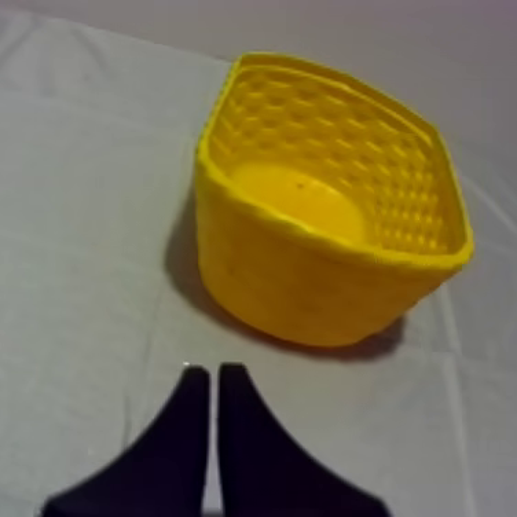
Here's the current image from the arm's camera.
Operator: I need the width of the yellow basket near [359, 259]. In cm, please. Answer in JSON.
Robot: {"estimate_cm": 15.8}
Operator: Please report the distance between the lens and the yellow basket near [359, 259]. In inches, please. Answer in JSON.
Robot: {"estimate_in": 10.7}
